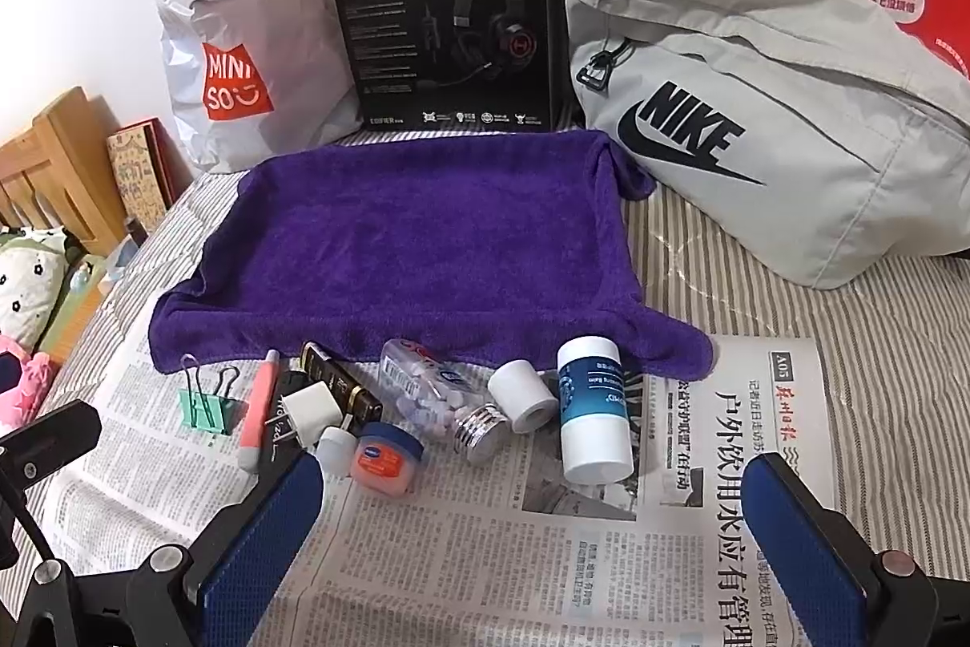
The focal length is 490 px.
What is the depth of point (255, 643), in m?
0.182
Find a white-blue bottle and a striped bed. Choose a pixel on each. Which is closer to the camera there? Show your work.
White-blue bottle: at (591, 409), depth ≈ 24.1 cm
Striped bed: at (923, 377), depth ≈ 26.9 cm
Compare the depths: 24.1 < 26.9
Answer: white-blue bottle
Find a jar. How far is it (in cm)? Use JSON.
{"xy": [380, 459], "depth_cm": 24.3}
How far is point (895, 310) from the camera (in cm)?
31.1
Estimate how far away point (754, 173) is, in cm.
30.2
